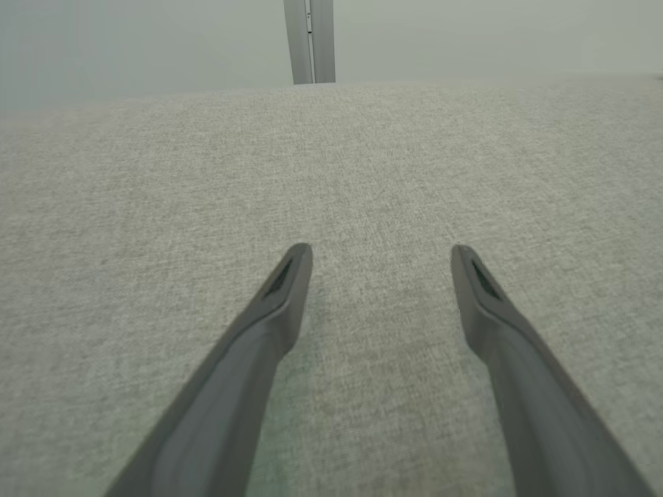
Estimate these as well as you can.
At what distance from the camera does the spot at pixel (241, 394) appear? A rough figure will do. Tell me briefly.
From where the picture was taken, the spot at pixel (241, 394) is about 6 centimetres away.
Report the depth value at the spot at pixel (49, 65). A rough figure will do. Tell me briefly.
The distance from the camera to the spot at pixel (49, 65) is 51 centimetres.
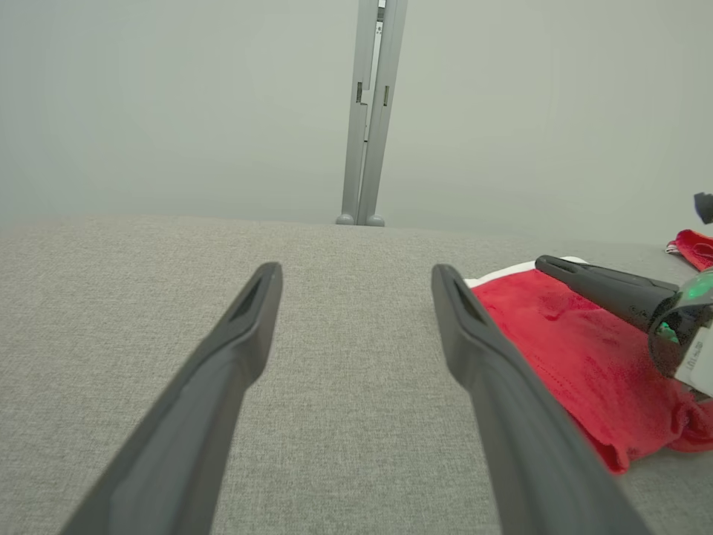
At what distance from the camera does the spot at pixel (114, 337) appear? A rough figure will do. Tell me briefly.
From where the picture was taken, the spot at pixel (114, 337) is about 25 centimetres away.
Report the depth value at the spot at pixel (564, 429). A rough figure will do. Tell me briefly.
The distance from the camera to the spot at pixel (564, 429) is 6 centimetres.
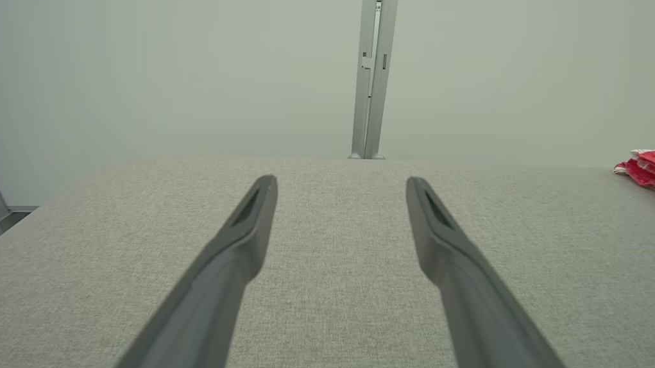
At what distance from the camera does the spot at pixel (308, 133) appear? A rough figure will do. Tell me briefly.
From where the picture was taken, the spot at pixel (308, 133) is about 82 centimetres away.
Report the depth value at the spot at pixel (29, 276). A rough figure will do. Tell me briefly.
The distance from the camera to the spot at pixel (29, 276) is 28 centimetres.
